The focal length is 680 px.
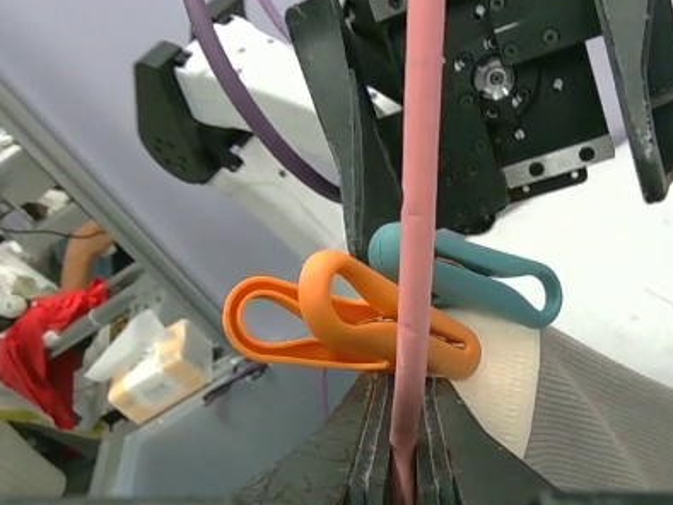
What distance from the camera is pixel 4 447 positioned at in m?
2.456

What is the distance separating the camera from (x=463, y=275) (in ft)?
0.532

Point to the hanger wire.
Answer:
(412, 140)

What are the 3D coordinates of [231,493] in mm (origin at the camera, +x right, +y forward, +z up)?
(-121, 782, -281)

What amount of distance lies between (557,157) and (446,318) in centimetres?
12.9

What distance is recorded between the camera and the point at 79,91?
0.772m

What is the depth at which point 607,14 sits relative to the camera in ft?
0.655

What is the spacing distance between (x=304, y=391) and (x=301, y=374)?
0.110 ft

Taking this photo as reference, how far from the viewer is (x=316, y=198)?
0.552 metres

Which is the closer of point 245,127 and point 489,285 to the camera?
point 489,285

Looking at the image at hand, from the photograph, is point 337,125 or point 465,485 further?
point 337,125

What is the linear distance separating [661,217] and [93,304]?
3.798ft

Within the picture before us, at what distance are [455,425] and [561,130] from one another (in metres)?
0.186

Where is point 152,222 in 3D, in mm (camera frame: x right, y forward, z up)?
(-221, 849, 35)

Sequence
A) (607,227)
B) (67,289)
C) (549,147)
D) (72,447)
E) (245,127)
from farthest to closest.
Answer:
(72,447)
(67,289)
(607,227)
(245,127)
(549,147)

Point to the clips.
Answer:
(342, 321)

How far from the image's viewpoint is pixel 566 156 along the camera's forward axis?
0.255 meters

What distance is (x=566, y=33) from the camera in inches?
9.43

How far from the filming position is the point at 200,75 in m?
0.464
